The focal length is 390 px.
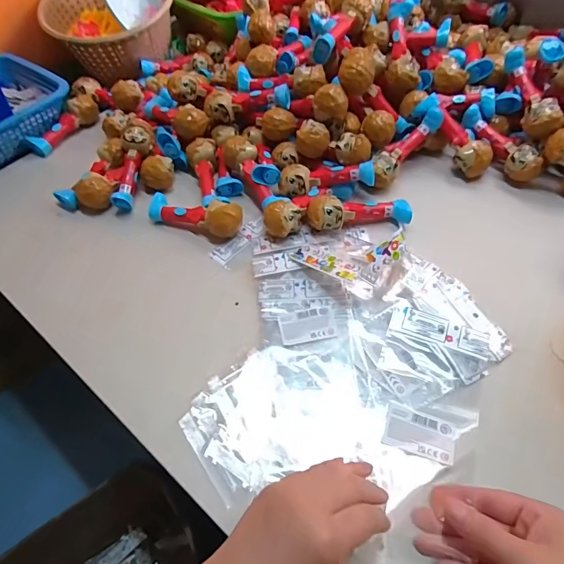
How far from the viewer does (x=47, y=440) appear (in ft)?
4.645

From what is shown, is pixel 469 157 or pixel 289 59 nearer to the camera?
pixel 469 157

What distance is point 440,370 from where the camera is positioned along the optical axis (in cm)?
39.0

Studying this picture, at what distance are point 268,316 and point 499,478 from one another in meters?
0.351

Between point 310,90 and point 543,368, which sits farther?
point 310,90

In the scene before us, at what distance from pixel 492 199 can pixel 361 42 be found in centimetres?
30.5

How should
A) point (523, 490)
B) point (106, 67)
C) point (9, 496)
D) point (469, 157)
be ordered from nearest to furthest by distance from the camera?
1. point (523, 490)
2. point (469, 157)
3. point (106, 67)
4. point (9, 496)

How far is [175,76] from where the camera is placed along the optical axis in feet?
1.896

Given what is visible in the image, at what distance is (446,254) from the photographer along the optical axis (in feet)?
1.816

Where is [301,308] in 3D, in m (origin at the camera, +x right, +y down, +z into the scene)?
(0.021, 0.030, 0.436)

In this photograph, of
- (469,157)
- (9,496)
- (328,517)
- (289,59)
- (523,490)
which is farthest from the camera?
(9,496)

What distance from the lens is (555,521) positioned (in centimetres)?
26.3

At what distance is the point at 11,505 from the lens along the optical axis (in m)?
1.361

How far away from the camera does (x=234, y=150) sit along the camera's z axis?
20.57 inches

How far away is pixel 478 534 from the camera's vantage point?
0.906 feet

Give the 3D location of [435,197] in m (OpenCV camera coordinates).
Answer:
(0.217, -0.120, 0.556)

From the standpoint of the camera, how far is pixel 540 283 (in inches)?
19.22

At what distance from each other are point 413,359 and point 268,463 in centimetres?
17.2

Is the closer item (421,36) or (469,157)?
(469,157)

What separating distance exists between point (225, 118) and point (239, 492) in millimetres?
476

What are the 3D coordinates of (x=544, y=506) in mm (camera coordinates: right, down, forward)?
(182, 156, 274)

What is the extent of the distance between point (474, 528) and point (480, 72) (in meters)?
0.567

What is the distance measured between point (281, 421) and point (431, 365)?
0.158 metres
